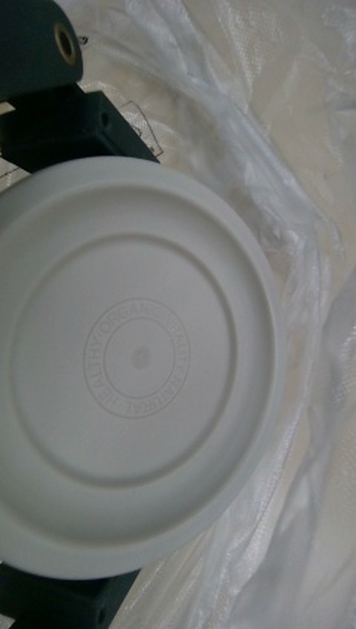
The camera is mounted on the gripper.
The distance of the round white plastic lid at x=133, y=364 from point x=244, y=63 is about sixteen centimetres.
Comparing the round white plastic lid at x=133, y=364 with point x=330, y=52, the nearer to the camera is the round white plastic lid at x=133, y=364.
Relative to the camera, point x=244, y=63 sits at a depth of fifteen centimetres.
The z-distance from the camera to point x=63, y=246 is six centimetres.
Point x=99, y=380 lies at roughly seven centimetres from the camera.
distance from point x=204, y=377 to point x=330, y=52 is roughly sixteen centimetres
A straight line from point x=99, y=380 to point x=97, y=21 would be nineteen centimetres long.
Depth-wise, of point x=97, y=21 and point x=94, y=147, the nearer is point x=94, y=147.
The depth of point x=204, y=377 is eight centimetres.
